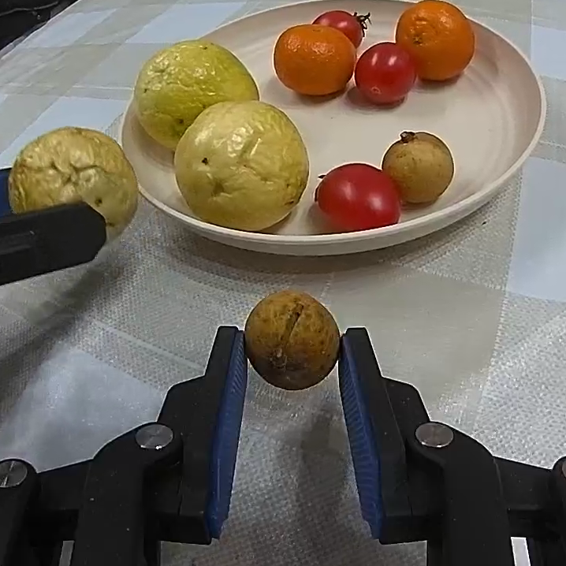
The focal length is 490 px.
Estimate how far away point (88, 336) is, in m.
0.171
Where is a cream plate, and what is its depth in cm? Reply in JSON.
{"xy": [489, 113], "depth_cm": 21.3}
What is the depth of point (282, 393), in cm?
14.4
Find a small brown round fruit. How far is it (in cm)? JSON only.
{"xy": [418, 163], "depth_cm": 16.7}
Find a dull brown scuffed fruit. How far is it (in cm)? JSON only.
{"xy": [292, 330], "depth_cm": 11.4}
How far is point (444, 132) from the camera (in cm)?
21.2
